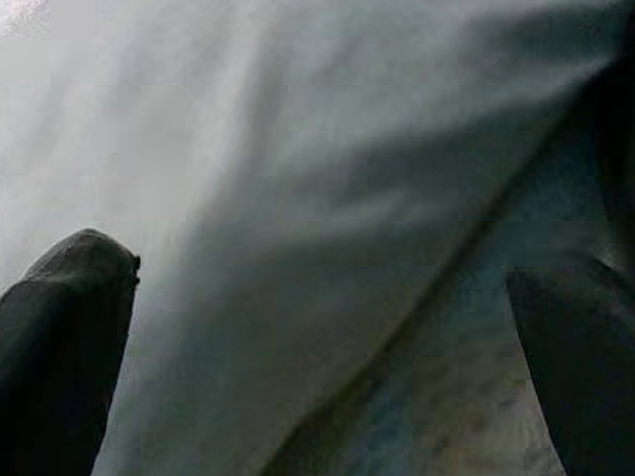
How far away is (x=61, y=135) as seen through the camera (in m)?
0.202

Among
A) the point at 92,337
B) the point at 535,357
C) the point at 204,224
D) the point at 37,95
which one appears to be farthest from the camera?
the point at 37,95

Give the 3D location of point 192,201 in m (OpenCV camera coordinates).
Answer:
(-0.039, -0.011, 0.177)

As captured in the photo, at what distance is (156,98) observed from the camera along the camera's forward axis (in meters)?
0.211

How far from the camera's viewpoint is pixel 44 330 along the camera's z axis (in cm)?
6.5

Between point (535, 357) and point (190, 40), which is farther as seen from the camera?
point (190, 40)

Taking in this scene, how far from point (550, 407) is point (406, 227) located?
127mm

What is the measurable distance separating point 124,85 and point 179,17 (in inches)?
1.89

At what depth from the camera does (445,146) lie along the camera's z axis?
0.775 ft

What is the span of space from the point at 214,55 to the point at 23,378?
7.42 inches

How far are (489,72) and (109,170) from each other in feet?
0.563

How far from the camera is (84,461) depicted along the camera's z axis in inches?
3.07

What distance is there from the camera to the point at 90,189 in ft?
0.602

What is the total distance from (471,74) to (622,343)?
0.664 feet

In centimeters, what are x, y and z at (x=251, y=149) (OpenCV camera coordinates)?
(-2.3, -3.0, 19.5)

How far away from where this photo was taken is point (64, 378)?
0.224ft

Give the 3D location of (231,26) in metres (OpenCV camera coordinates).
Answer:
(-0.036, -0.088, 0.239)

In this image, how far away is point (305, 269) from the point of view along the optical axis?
18.4 cm

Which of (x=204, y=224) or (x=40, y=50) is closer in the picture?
(x=204, y=224)

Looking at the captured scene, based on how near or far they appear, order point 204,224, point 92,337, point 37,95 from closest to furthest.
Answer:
point 92,337 → point 204,224 → point 37,95

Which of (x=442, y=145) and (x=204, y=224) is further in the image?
(x=442, y=145)

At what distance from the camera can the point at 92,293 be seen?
0.251 feet

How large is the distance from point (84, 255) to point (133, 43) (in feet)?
0.582
